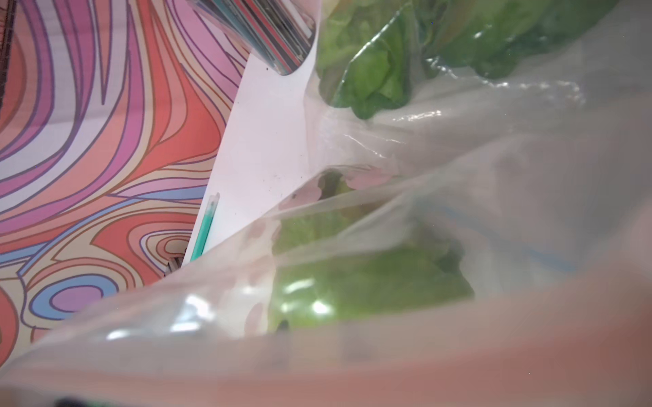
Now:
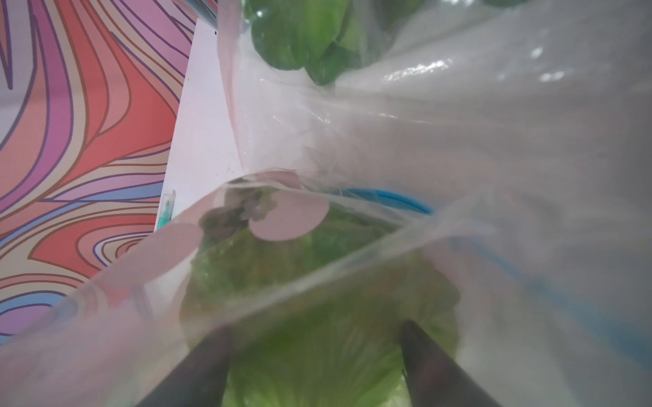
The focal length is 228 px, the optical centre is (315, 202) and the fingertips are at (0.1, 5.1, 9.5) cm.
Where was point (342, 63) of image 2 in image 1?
[379, 105]
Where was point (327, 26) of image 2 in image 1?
[370, 81]
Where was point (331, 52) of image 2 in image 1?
[372, 97]
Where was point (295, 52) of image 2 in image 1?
[345, 96]
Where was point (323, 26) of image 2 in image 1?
[365, 80]
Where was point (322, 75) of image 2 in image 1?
[363, 112]
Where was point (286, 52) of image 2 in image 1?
[340, 96]
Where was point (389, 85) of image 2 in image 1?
[413, 123]
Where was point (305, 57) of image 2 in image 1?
[352, 99]
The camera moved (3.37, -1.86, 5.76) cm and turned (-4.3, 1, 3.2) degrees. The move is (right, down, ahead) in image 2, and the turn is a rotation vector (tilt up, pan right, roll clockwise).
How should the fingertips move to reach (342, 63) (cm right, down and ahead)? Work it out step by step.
In image 1: (379, 105)
Lens distortion: small
With the camera's turn undone = (379, 105) rotated by (4.3, -1, -3.2) degrees = (371, 81)
Parallax in x = 371 - 342 = 29 px
Pixels from centre = 371 - 315 = 56 px
Depth = (focal length * move right - pixels from centre * move ahead) / parallax = (228 * 3.37 - 56 * 5.76) / 29 = (768.36 - 322.56) / 29 = 445.8 / 29 = 15.4 cm
Right of the camera ≈ 1.8 cm
Down from the camera ≈ -8.8 cm
Offset = (right, down, depth) - fingertips = (1.8, -8.8, 15.4) - (0.1, 5.1, 9.5) = (1.7, -13.9, 5.9) cm
Between the fingers? no
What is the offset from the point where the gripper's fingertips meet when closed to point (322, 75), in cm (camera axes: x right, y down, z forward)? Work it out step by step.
In image 1: (363, 112)
Lens distortion: small
With the camera's turn undone = (363, 112) rotated by (4.3, -1, -3.2) degrees = (355, 89)
Parallax in x = 355 - 322 = 33 px
Pixels from centre = 355 - 315 = 40 px
Depth = (focal length * move right - pixels from centre * move ahead) / parallax = (228 * 3.37 - 40 * 5.76) / 33 = (768.36 - 230.4) / 33 = 537.96 / 33 = 16.3 cm
Right of the camera ≈ 0.5 cm
Down from the camera ≈ -8.5 cm
Offset = (right, down, depth) - fingertips = (0.5, -8.5, 16.3) - (0.1, 5.1, 9.5) = (0.4, -13.6, 6.8) cm
Between the fingers? no
